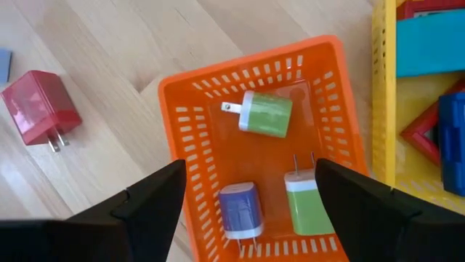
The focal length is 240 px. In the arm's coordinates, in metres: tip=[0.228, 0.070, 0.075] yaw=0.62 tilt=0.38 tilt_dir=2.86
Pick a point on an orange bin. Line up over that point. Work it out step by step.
Orange bin: at (175, 95)
Spot straight below the gripper: (270, 146)
Offset right in the picture ≈ -0.061 m
Offset up in the picture ≈ 0.039 m
Picture right, in the arm's axes = (cos(yaw), sin(yaw)) = (cos(0.62), sin(0.62)) = (0.814, 0.581)
Picture up, in the arm's axes = (-sin(yaw), cos(yaw)) = (-0.581, 0.814)
Move = offset right × picture right + offset up × picture up = -0.061 × (0.814, 0.581) + 0.039 × (-0.581, 0.814) = (-0.072, -0.004) m
Goal = tip + move = (0.228, 0.070) + (-0.072, -0.004) = (0.156, 0.066) m
Length of the move = √((-0.072)² + (-0.004)²) = 0.072 m
Lined up to begin with (within 0.02 m)? 0.072 ≥ 0.02, so no
